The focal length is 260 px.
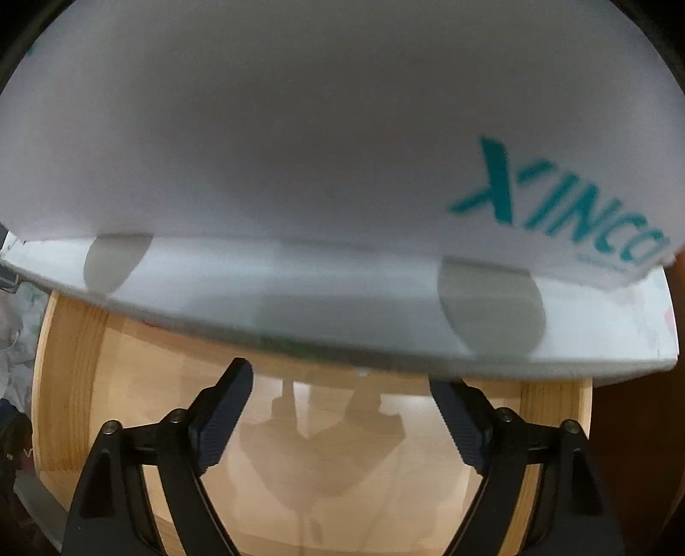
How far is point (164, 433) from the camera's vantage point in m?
0.063

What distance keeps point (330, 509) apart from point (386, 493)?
0.044 m

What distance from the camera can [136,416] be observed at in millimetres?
158

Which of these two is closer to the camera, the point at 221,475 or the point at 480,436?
the point at 480,436

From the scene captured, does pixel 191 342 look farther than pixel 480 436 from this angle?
Yes

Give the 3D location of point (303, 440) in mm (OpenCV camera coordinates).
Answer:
(-26, 107, 166)

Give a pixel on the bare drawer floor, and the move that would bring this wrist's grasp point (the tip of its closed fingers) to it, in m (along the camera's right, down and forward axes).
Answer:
(326, 448), offset (-0.011, 0.077, 0.036)

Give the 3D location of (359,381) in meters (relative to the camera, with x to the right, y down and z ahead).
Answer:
(0.015, 0.066, 0.187)

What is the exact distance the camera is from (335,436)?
16.9 cm

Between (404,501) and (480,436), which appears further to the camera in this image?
(404,501)

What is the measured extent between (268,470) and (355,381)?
9.6 cm

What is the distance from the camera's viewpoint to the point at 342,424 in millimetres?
173

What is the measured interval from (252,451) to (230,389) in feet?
0.340

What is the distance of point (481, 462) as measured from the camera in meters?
0.062

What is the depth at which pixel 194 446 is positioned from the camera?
0.213 feet

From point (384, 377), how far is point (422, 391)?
0.107 feet

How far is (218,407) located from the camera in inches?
3.28

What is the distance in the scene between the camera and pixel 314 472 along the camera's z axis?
0.516ft
